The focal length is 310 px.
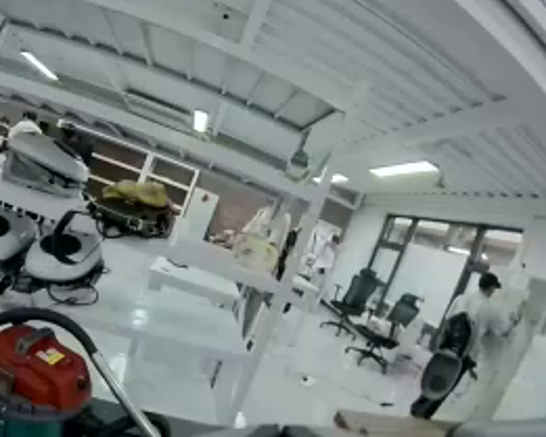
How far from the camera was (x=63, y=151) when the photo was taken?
1359mm

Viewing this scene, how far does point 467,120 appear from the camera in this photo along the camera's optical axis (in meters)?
2.599

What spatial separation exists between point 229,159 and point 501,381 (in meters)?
3.452

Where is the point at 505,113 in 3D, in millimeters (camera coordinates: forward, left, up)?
(2204, -1847, 899)

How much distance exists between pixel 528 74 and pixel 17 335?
269.0 centimetres

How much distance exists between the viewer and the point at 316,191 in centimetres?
134.7

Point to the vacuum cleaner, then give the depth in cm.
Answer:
(30,392), 58.4 cm

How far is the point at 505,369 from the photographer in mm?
2624

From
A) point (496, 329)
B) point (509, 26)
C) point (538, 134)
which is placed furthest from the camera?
point (496, 329)

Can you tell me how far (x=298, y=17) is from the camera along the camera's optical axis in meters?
2.402

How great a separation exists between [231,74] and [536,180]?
3.577m

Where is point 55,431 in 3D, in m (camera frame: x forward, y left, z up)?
(0.624, 0.594, -0.553)

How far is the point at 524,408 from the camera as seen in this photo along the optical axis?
85.62 inches

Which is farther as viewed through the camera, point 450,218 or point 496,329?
point 450,218

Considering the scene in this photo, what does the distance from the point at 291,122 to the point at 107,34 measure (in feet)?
3.649

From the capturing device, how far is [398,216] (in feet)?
17.436

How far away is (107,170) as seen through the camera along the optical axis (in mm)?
5442

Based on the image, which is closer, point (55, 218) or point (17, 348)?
point (17, 348)
